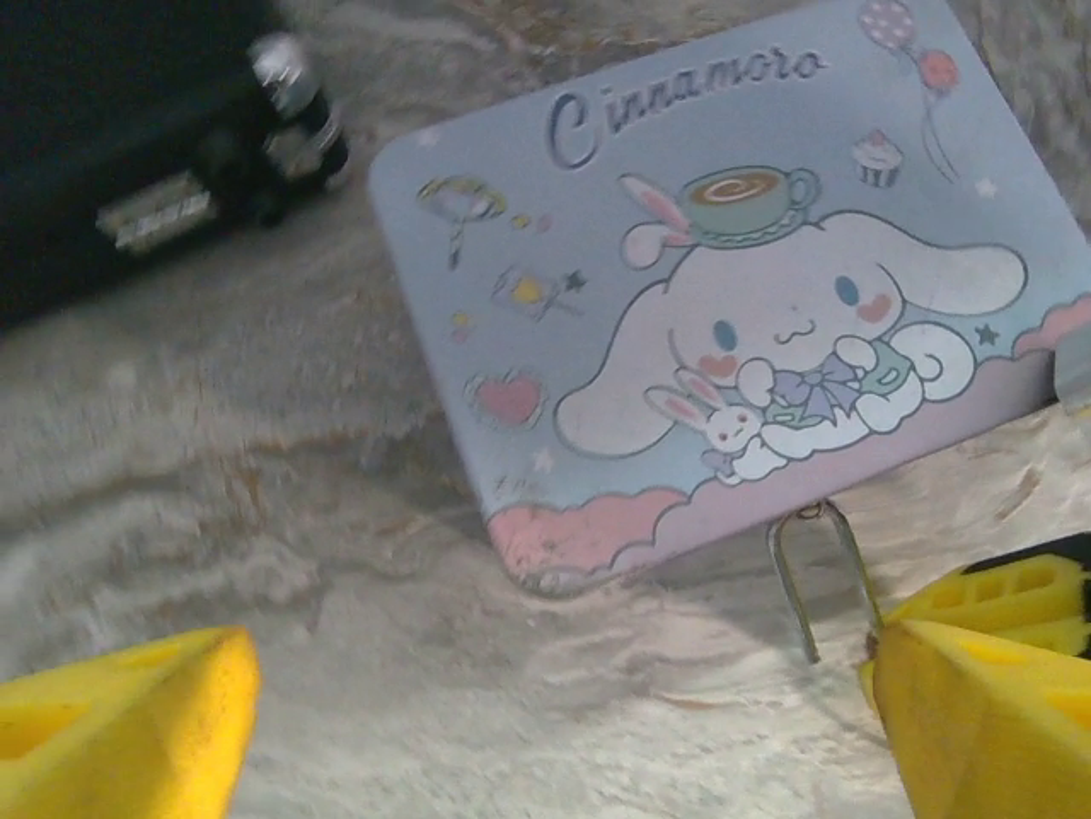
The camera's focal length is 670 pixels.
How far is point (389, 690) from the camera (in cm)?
22.1
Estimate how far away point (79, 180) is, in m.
0.193
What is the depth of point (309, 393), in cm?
24.2
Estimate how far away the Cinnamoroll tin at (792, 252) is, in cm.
17.5
